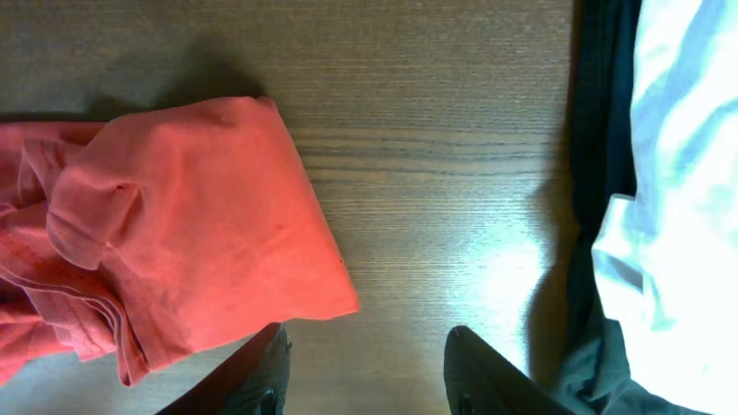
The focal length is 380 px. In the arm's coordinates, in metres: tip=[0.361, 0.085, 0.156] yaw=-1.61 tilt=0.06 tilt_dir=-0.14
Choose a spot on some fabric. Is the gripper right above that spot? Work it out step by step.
Fabric: pixel (170, 251)
Going straight down, the gripper lands at: (365, 169)
Gap right in the picture ≈ -0.110 m
Gap up in the picture ≈ -0.033 m
Picture right, in the arm's axes = (cos(yaw), sin(yaw)) = (cos(-1.61), sin(-1.61)) = (-0.039, -0.999)
Picture up, in the arm's axes = (-sin(yaw), cos(yaw)) = (0.999, -0.039)
Move = gap right × picture right + gap up × picture up = -0.110 × (-0.039, -0.999) + (-0.033) × (0.999, -0.039) = (-0.029, 0.111) m
Goal = tip + move = (0.361, 0.085) + (-0.029, 0.111) = (0.332, 0.196) m
Length of the move = √((-0.029)² + 0.111²) = 0.115 m
Lined up (within 0.02 m)? 0.115 ≥ 0.02, so no
